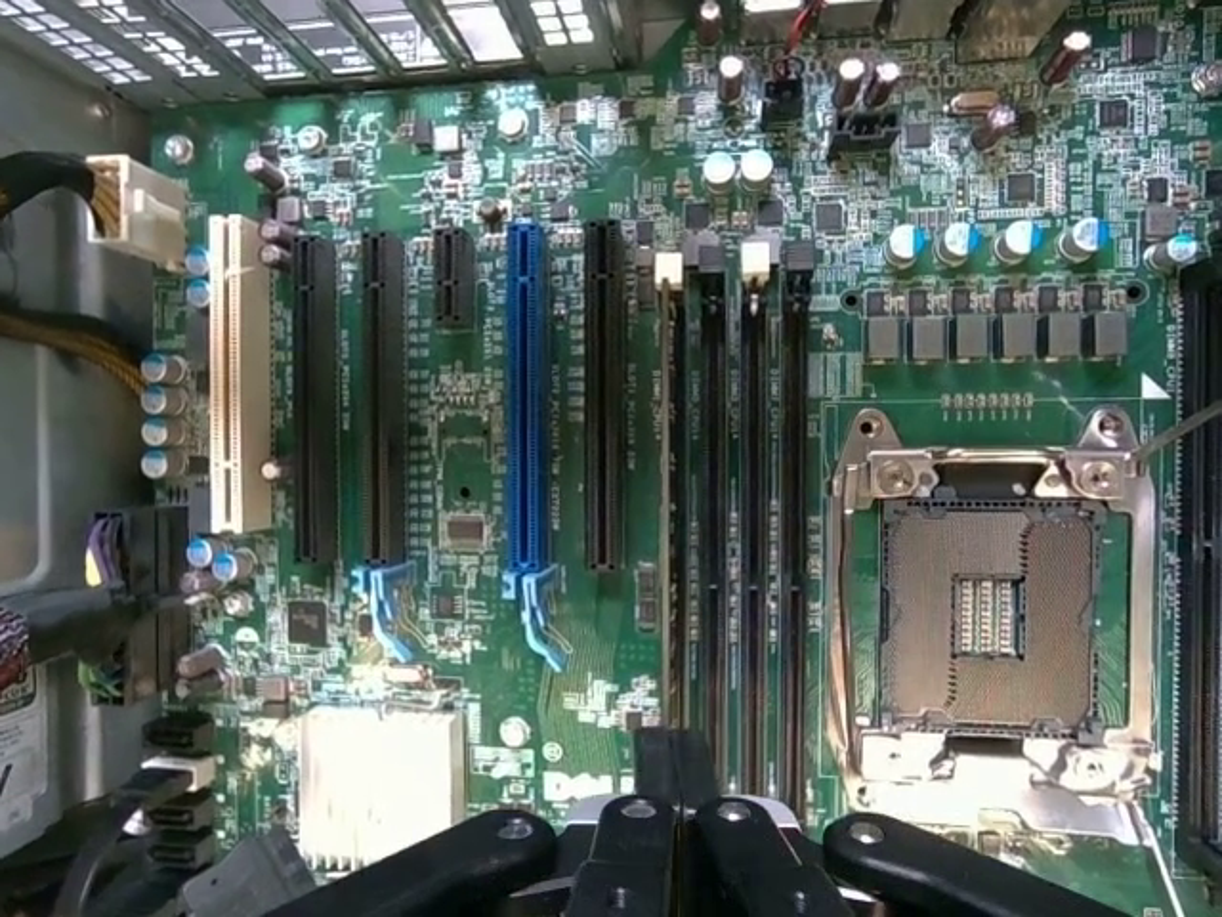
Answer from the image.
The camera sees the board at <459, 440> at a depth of 208 millimeters.
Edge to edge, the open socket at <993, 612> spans 77 millimeters.
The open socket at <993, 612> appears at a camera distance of 187 millimeters.
